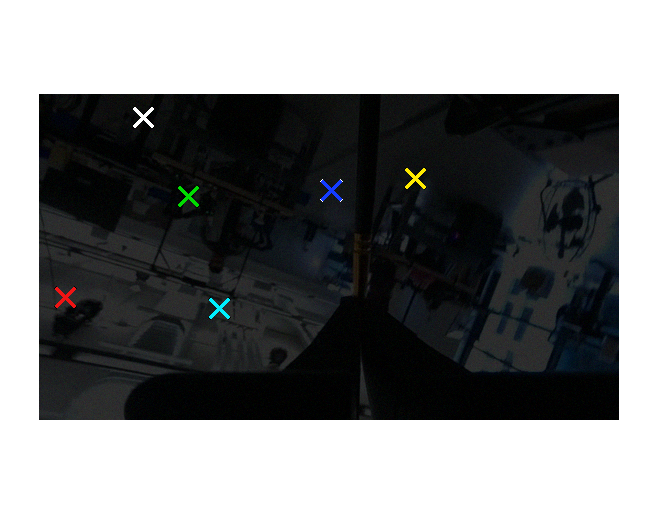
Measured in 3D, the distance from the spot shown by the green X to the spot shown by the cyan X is 2.0 m.
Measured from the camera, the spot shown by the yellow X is 3.1 m away.
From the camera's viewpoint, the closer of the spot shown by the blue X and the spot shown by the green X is the spot shown by the green X.
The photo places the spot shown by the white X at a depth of 3.9 m.
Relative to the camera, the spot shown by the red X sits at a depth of 3.7 m.
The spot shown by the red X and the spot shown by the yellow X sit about 4.5 m from each other.
